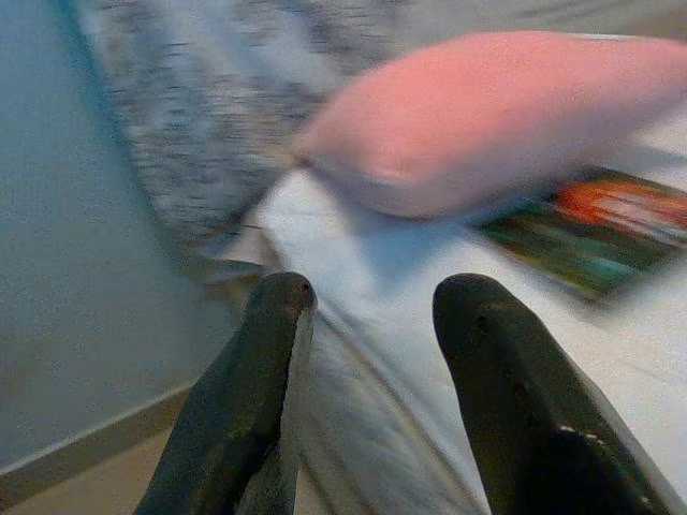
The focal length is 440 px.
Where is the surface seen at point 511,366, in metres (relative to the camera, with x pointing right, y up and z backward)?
(0.026, -0.017, -0.067)

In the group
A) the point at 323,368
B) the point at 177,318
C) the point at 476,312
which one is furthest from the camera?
the point at 177,318

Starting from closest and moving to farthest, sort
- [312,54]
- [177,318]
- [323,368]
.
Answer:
[323,368]
[312,54]
[177,318]

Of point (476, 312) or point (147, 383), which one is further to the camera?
point (147, 383)

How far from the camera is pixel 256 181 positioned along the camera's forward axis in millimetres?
569

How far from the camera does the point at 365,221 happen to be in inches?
18.37

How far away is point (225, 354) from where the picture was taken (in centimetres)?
7.0

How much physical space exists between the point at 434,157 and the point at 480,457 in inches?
11.61

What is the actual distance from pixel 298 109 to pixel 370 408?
0.393 meters

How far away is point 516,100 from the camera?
0.376 m

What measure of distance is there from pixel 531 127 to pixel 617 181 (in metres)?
0.124

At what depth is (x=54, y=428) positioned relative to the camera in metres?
0.848

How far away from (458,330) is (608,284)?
0.945 ft

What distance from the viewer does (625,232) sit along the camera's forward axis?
364mm

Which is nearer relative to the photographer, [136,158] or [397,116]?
[397,116]

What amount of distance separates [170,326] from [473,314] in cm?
86.4

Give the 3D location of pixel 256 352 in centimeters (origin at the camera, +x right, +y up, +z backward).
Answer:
(-1.4, -1.5, -6.9)

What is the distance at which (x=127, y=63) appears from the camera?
0.524 meters

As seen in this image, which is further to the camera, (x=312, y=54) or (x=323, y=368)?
(x=312, y=54)

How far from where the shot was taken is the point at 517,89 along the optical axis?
380 mm

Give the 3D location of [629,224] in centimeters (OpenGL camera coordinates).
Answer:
(24.6, 2.7, -37.2)

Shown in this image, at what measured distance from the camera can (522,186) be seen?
42.4 cm

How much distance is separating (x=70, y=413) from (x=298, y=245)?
0.678 meters
